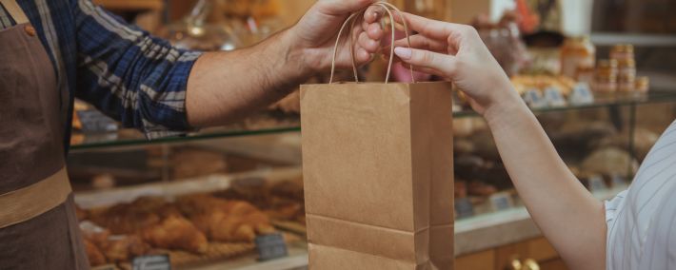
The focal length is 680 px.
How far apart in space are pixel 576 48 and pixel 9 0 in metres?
2.33

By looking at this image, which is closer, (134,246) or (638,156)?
(134,246)

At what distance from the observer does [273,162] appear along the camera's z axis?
120 inches

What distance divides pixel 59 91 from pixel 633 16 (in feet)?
13.2

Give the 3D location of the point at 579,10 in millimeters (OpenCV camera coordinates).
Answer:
(1684, -867, 4758)

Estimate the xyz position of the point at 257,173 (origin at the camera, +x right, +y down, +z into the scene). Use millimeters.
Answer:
(-319, 153, 2701)

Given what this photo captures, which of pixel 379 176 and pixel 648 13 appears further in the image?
pixel 648 13

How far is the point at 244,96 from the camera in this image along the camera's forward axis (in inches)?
55.4

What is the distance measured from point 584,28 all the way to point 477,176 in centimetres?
270

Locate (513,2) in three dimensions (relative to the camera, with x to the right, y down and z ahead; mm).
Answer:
(896, -677, 3477)

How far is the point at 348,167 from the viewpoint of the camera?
3.44 ft

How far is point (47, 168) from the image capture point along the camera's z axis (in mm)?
1252

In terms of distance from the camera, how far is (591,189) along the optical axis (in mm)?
2514

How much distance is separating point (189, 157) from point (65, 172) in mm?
1414

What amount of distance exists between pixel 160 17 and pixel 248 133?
288cm

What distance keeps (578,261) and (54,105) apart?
996mm

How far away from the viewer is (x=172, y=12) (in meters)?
4.61

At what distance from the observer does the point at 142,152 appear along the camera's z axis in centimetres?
271

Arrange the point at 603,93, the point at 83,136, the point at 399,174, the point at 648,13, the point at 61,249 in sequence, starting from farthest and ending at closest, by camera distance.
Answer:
the point at 648,13, the point at 603,93, the point at 83,136, the point at 61,249, the point at 399,174

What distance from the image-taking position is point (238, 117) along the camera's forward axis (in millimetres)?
1458

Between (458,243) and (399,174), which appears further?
(458,243)

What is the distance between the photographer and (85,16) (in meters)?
1.42

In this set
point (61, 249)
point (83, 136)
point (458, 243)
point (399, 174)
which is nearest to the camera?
point (399, 174)
